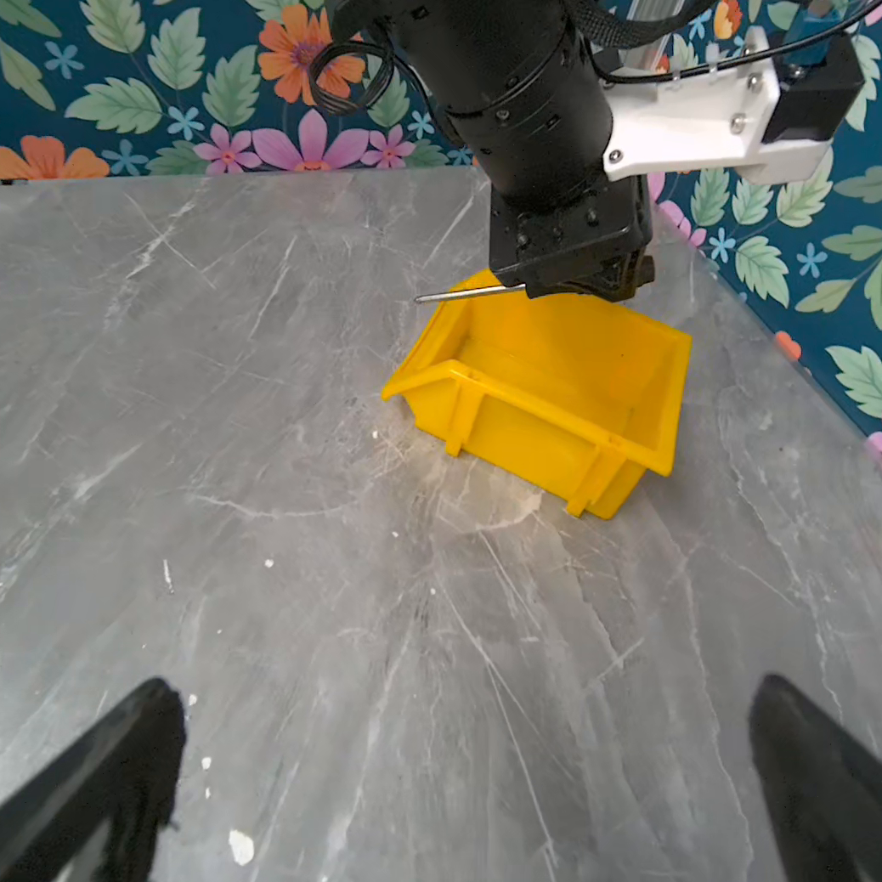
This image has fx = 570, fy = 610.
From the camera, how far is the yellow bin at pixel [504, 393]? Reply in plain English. Relative to the camera, the yellow bin sits at a depth of 33.0 cm.
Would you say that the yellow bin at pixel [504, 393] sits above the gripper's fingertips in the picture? Yes.
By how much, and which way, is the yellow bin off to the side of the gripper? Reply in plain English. I need to move sideways to line up with the yellow bin, and the move is 3.2 cm right.
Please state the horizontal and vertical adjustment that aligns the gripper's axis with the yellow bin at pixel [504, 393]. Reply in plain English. To center the yellow bin at pixel [504, 393] on the tool axis, the gripper moves 3.2 cm right and 6.9 cm down.
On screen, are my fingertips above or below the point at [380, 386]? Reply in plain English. The fingertips appear below the point at [380, 386] in the frame.
